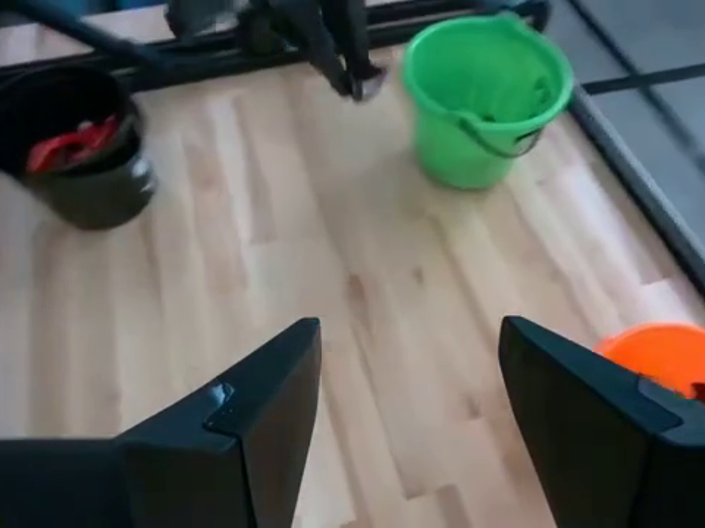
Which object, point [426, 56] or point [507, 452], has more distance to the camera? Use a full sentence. When point [426, 56] and point [507, 452] are compared by camera distance, the farther is point [426, 56].
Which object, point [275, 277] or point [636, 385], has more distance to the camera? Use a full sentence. When point [275, 277] and point [636, 385] are compared by camera distance, the farther is point [275, 277].
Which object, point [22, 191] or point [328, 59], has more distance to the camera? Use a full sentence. When point [22, 191] and point [328, 59] are compared by camera distance, the farther is point [22, 191].
